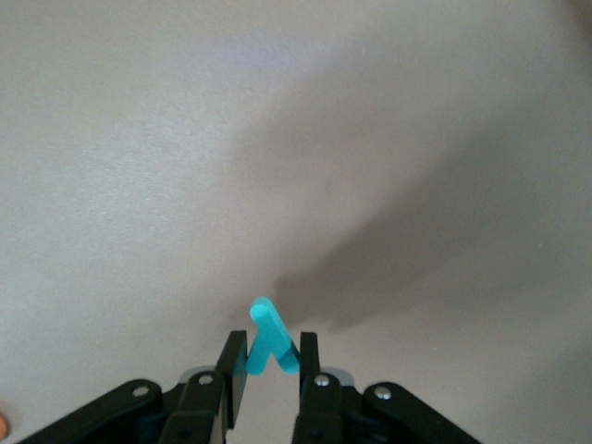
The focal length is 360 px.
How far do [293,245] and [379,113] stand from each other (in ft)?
0.245

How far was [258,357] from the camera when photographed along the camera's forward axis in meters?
0.148

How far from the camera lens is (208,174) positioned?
6.71 inches

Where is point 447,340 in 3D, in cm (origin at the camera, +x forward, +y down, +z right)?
(19.0, 6.3, 8.0)

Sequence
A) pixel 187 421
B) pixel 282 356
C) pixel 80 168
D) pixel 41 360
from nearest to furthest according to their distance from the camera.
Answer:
1. pixel 187 421
2. pixel 282 356
3. pixel 80 168
4. pixel 41 360

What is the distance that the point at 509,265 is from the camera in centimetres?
18.0

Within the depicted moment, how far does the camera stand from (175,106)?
0.163 m

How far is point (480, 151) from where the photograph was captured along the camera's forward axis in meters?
0.167

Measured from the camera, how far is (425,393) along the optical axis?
19.8 cm

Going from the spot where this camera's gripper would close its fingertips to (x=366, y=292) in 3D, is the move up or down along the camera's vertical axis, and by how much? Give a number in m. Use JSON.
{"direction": "up", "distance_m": 0.024}

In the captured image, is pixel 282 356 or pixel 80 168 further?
pixel 80 168

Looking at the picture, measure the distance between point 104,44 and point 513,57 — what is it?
0.182 meters

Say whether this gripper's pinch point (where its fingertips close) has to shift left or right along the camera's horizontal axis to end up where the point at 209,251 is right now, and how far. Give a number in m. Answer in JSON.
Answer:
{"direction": "left", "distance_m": 0.034}

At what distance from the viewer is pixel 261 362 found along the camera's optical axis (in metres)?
0.149

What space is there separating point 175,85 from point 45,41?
0.194 ft

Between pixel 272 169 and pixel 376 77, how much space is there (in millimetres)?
63

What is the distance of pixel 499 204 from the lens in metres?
0.173

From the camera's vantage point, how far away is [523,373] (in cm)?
19.4

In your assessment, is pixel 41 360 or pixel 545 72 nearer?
pixel 545 72

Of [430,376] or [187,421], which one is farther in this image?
[430,376]

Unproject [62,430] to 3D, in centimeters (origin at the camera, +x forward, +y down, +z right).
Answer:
(9.4, 5.5, -6.2)

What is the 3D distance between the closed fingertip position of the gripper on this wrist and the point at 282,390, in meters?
0.047

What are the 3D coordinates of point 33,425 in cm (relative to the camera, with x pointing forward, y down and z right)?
(20.4, 11.6, -15.2)

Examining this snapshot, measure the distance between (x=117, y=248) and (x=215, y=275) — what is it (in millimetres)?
51

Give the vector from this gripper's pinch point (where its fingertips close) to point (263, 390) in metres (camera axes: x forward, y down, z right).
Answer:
(0.034, 0.033, -0.009)

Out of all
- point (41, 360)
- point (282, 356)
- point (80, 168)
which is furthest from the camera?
point (41, 360)

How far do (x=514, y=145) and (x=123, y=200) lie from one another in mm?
188
